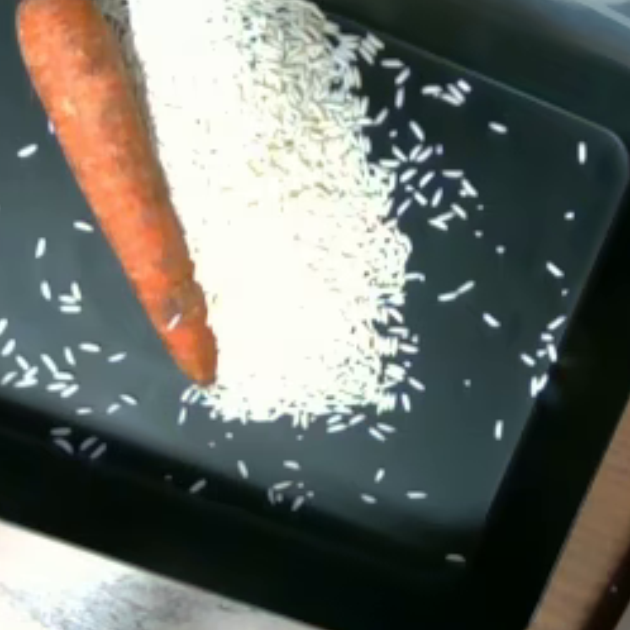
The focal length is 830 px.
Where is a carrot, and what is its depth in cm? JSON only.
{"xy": [67, 39], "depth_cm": 23.5}
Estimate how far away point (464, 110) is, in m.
0.27
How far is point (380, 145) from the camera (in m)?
0.27
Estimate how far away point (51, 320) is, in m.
0.27
